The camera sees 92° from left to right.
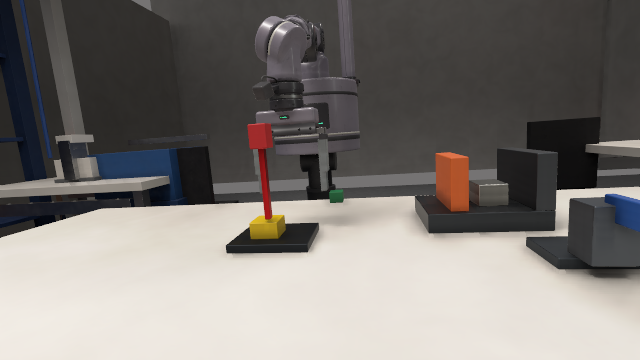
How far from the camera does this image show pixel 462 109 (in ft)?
20.888

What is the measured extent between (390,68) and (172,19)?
5.047 m

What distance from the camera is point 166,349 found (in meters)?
0.283

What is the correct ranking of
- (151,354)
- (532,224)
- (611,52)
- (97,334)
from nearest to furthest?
(151,354), (97,334), (532,224), (611,52)

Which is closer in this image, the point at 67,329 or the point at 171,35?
the point at 67,329

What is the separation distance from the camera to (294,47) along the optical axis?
54.3 centimetres

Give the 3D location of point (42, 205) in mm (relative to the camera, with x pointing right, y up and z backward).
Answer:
(-1720, -158, -1907)

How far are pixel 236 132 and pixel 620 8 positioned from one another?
7.703m

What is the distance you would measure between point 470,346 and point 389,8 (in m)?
7.161

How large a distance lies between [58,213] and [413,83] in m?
6.186

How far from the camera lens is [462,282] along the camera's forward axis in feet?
1.193

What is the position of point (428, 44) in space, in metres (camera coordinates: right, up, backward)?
(2.214, 2.765, -6.277)

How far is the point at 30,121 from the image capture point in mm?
2551

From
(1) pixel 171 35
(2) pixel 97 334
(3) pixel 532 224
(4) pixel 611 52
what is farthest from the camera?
(1) pixel 171 35

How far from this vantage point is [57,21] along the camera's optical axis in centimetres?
256.4

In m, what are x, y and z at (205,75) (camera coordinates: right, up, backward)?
(-2.640, 2.409, -7.093)

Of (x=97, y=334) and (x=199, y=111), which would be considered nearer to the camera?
(x=97, y=334)

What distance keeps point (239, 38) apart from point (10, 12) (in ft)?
15.765

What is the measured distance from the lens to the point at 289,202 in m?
0.887

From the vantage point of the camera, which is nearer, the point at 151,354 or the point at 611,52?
the point at 151,354

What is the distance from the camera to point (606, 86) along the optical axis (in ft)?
19.133

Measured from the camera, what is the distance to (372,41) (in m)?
6.432

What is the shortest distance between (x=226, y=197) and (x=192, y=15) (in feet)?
14.566
